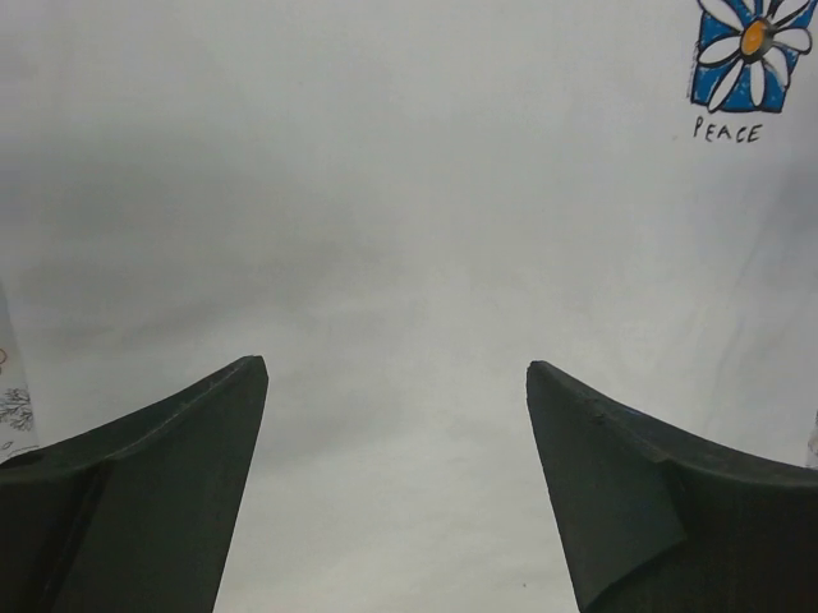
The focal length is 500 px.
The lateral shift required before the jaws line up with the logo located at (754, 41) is 18.9 centimeters right.
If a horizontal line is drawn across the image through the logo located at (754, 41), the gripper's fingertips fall below it.
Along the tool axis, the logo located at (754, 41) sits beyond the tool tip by 19.8 centimeters.
